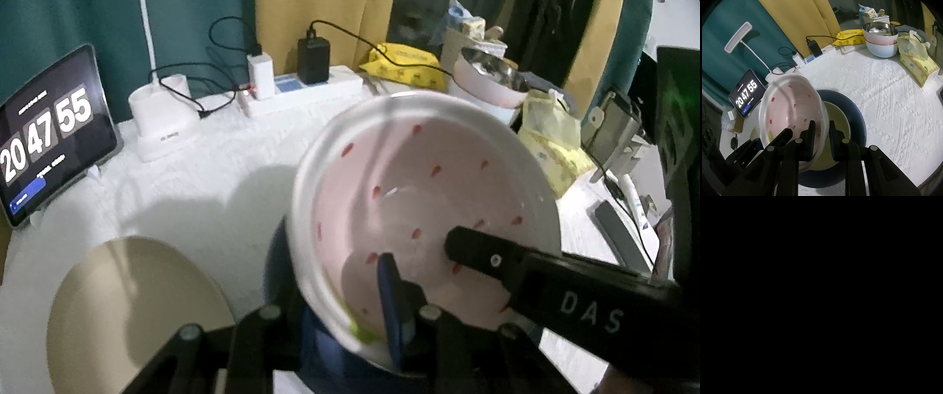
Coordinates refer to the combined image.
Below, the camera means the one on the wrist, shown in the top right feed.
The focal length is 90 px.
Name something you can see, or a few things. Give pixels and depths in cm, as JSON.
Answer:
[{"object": "blue plate", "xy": [854, 108], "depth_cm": 12.5}, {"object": "white cloth", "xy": [890, 98], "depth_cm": 17.6}, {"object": "pink bowl", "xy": [791, 114], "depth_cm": 15.0}, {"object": "yellow-green dish", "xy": [837, 119], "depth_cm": 13.6}]

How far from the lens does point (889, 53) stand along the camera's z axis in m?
0.196

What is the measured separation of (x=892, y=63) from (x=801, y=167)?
33.6 centimetres

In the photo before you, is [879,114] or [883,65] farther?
[883,65]

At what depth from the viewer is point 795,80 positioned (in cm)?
12.5

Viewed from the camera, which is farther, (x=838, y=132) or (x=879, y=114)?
(x=879, y=114)

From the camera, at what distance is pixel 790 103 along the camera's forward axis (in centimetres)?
14.7

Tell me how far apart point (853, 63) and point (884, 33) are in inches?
6.36

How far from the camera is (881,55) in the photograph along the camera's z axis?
0.219 metres

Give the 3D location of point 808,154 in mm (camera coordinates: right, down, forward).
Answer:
(-11, 46, 65)

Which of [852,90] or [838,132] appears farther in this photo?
[852,90]

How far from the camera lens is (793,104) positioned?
14.9 centimetres

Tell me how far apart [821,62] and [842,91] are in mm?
187

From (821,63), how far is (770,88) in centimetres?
29.2

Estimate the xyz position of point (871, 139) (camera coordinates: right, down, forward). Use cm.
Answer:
(10.2, 8.3, 15.5)

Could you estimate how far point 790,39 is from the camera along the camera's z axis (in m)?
0.327

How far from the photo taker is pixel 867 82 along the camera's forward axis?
22.8 centimetres

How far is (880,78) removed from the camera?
0.699 feet
